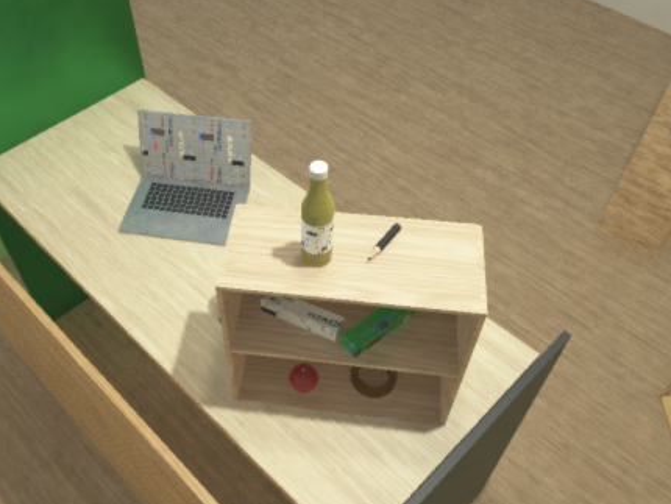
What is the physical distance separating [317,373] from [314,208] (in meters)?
0.552

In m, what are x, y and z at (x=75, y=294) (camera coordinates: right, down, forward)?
(-1.097, 0.178, 2.737)

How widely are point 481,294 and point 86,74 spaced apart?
62.92 inches

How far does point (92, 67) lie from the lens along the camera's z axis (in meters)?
2.197

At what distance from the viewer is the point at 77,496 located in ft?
7.426

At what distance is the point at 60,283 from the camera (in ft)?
8.631

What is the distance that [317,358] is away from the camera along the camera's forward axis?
1.399m

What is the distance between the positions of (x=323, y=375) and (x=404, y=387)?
19.6 cm

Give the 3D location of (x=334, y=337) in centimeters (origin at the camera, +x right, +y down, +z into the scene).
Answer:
(-0.2, 18.2, 141.8)

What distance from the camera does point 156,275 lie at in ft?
5.941

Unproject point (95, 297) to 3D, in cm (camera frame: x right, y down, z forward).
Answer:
(-64.6, 12.2, 175.4)

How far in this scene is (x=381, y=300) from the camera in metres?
1.231

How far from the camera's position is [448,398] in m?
1.483

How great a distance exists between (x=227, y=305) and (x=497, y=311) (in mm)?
1792

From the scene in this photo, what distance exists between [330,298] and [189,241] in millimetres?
783

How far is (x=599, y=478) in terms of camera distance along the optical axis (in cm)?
242.1

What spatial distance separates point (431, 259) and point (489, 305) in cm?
166.7

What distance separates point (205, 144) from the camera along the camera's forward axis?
1.969 m
